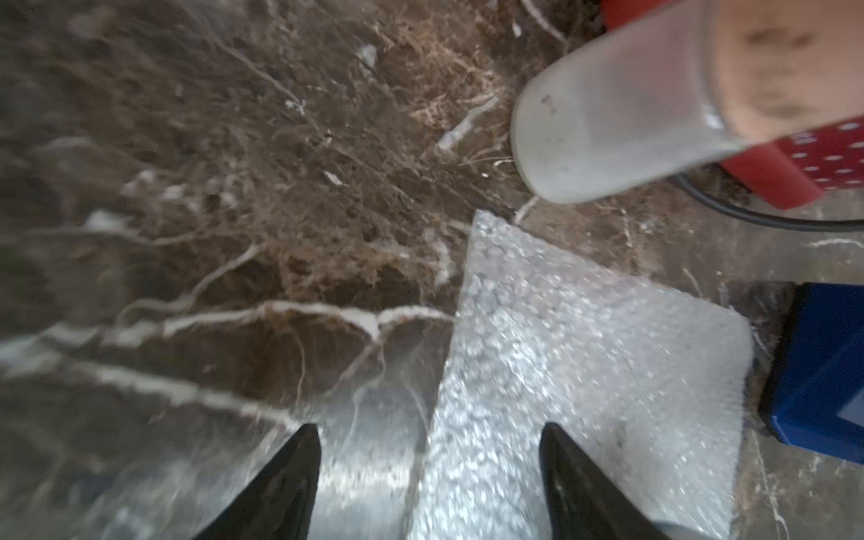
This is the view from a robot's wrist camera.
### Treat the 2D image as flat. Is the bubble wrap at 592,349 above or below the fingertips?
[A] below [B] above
B

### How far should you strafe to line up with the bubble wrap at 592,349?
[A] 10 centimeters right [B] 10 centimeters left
A

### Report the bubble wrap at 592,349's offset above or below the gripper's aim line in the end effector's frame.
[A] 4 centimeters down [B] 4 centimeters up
A

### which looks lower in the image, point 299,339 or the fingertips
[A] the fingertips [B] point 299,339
A

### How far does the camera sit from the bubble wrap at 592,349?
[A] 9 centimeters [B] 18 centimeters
B

